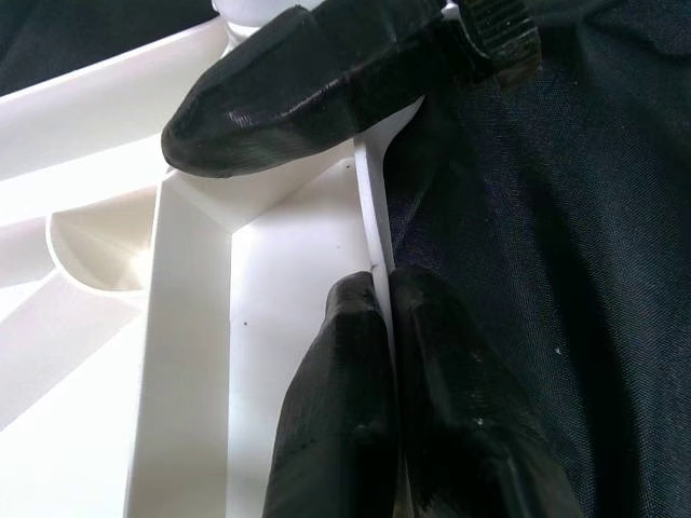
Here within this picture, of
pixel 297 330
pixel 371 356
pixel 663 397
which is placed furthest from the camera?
pixel 297 330

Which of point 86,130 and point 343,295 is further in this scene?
point 86,130

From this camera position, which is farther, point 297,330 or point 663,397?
point 297,330

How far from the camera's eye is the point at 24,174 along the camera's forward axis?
0.592 feet

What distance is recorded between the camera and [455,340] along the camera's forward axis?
0.214 feet

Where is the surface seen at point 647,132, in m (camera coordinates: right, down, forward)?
(0.081, -0.034, 0.119)

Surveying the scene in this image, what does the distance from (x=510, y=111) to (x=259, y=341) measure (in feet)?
0.329

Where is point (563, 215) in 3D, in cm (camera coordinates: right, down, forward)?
(5.6, -1.1, 11.4)

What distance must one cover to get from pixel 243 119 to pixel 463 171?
0.069 m

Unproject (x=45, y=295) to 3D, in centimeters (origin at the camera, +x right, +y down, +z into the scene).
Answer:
(-8.9, 1.1, 12.8)

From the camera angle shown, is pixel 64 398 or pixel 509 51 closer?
pixel 509 51

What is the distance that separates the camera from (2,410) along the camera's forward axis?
0.150 m

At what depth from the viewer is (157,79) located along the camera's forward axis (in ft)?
0.477

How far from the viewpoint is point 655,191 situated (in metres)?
0.113

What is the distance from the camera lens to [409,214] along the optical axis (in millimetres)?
125

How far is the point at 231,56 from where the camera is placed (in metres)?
0.094

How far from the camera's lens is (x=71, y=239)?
0.430 feet

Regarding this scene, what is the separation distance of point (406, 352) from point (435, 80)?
5.2cm

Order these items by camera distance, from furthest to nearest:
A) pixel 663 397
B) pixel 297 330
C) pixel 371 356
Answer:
pixel 297 330 > pixel 663 397 > pixel 371 356

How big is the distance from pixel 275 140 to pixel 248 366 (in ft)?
0.236

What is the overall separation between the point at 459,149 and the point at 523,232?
3.1 cm

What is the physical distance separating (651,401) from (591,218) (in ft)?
0.147

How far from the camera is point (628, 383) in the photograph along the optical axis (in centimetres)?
9.8
